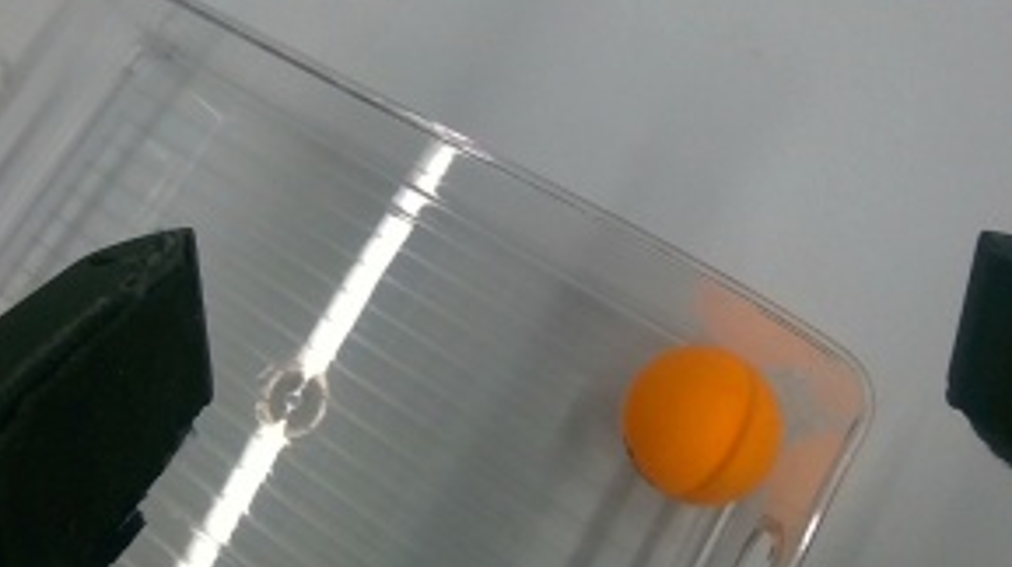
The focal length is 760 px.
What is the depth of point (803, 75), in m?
0.248
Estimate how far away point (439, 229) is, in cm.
24.9
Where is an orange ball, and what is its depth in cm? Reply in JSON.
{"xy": [705, 421], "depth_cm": 18.1}
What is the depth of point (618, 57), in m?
0.258
